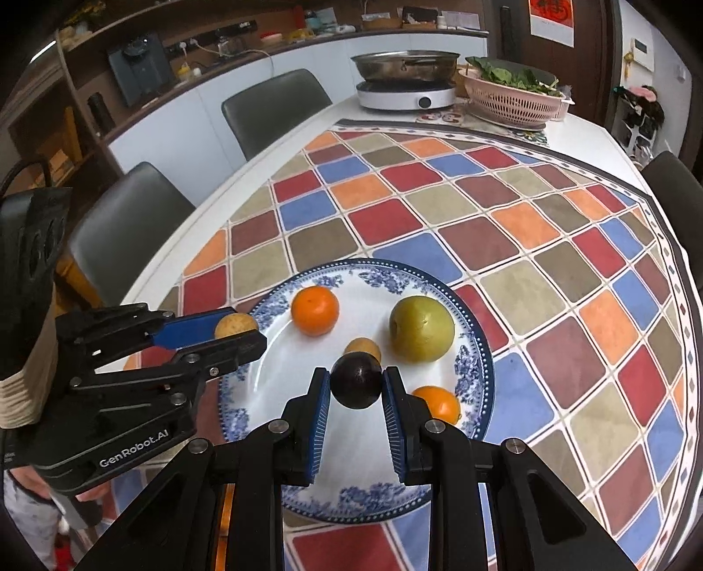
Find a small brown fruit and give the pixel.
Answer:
(363, 347)

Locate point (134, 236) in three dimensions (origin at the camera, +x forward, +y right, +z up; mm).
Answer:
(558, -624, 185)

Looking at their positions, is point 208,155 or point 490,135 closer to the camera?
point 490,135

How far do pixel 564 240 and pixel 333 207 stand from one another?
0.951 ft

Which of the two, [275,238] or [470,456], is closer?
[470,456]

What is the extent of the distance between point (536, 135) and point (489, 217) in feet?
1.23

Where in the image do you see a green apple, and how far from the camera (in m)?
(422, 328), 0.170 m

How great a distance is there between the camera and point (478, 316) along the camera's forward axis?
0.703 ft

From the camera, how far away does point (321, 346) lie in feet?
0.73

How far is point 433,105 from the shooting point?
456 millimetres

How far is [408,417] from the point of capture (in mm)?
83

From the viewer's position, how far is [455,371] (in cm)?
18.5

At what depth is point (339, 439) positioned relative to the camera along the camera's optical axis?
177mm

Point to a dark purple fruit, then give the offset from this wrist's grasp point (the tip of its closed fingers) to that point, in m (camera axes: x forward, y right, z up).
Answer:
[356, 380], offset (-0.017, -0.001, 0.003)

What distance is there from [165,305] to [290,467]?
32.3cm

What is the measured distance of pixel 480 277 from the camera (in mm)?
235

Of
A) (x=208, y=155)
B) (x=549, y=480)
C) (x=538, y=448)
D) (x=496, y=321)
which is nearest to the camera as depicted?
(x=549, y=480)

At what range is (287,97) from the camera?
0.64m

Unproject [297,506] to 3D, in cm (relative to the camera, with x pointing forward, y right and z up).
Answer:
(14.4, -4.0, -13.9)

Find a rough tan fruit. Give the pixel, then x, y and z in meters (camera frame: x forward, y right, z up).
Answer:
[235, 325], at (0.147, -0.070, -0.013)

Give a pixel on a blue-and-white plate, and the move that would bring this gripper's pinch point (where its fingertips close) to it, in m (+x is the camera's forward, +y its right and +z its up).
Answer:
(470, 365), offset (0.053, 0.083, -0.009)

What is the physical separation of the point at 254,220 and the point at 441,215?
0.812ft
